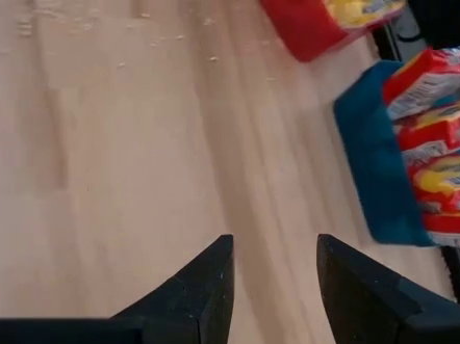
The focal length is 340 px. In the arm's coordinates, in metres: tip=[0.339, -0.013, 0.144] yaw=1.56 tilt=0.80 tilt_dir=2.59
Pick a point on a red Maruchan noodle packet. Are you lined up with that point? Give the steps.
Red Maruchan noodle packet: pixel (444, 68)
Spot straight below the gripper: (160, 272)
Offset right in the picture ≈ 0.196 m
Offset up in the picture ≈ 0.166 m
Picture right, in the arm's axes = (cos(yaw), sin(yaw)) = (cos(1.56), sin(1.56)) = (0.011, 1.000)
Picture up, in the arm's axes = (-sin(yaw), cos(yaw)) = (-1.000, 0.011)
Move = offset right * picture right + offset up * picture up = 0.196 * (0.011, 1.000) + 0.166 * (-1.000, 0.011) = (-0.164, 0.198) m
Goal = tip + move = (0.339, -0.013) + (-0.164, 0.198) = (0.175, 0.185) m
Distance to move = sqrt((-0.164)^2 + 0.198^2) = 0.257 m
Lined up (within 0.02 m)? 0.257 >= 0.02, so no
